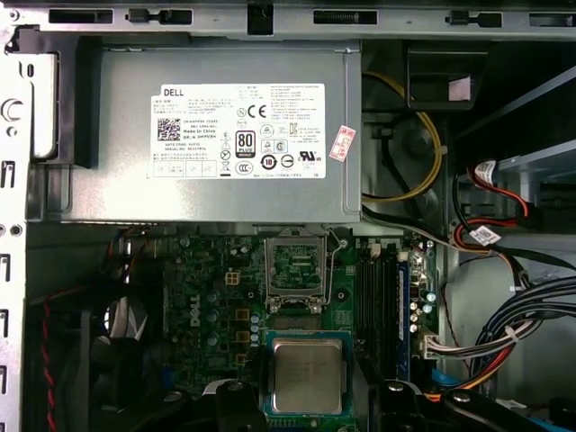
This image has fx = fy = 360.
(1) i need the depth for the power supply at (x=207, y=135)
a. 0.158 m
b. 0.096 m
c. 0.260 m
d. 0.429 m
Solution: a.
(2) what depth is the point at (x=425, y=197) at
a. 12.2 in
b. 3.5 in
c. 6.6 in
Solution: a.
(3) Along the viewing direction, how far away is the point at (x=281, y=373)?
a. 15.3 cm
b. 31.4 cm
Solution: a.
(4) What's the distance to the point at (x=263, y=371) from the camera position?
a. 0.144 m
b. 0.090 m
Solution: a.
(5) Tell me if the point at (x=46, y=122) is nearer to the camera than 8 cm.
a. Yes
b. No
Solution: b.
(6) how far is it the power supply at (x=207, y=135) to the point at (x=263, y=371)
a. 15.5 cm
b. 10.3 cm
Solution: b.
